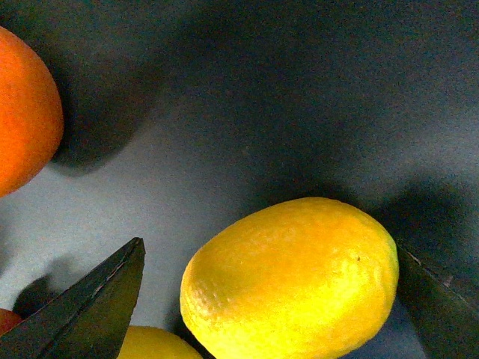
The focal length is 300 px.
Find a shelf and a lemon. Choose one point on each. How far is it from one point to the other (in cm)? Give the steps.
Shelf: at (263, 113), depth ≈ 12.7 cm
Lemon: at (291, 276), depth ≈ 8.3 cm
Difference in the image plane ≈ 5.6 cm
Depth difference = 12.7 − 8.3 = 4.4 cm
Straight-line distance = √(difference in the image plane² + depth difference²) = √(5.6² + 4.4²) = 7.1 cm
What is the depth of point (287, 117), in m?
0.12
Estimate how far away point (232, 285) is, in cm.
8.9
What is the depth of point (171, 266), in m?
0.15
